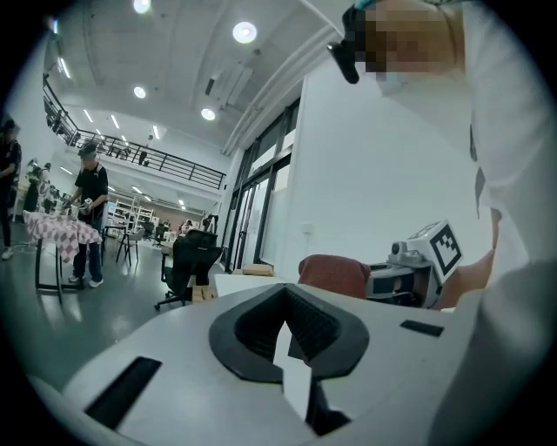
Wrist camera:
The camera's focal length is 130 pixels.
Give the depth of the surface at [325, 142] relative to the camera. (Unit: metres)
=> 1.18
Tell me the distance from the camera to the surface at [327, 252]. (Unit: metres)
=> 0.91
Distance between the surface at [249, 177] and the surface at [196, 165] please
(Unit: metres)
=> 2.89
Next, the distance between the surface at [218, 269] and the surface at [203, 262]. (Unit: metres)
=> 2.57
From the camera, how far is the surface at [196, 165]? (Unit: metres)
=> 4.48
